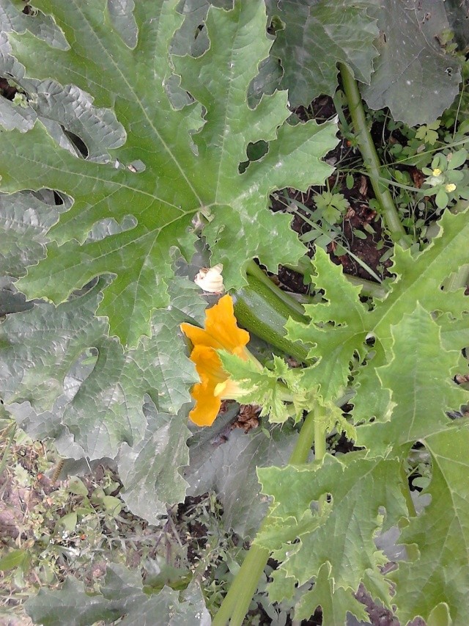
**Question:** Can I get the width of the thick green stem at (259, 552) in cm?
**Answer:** Approximately 2.1 centimeters.

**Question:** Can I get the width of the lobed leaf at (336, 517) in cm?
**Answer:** Approximately 15.3 centimeters.

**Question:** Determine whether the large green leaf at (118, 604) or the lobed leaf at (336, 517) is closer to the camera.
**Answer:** The lobed leaf.

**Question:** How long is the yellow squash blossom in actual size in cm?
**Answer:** Approximately 14.2 centimeters.

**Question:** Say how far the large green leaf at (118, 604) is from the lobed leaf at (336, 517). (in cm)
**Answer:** Approximately 31.8 centimeters.

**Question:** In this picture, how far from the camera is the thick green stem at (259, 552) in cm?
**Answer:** Approximately 93.7 centimeters.

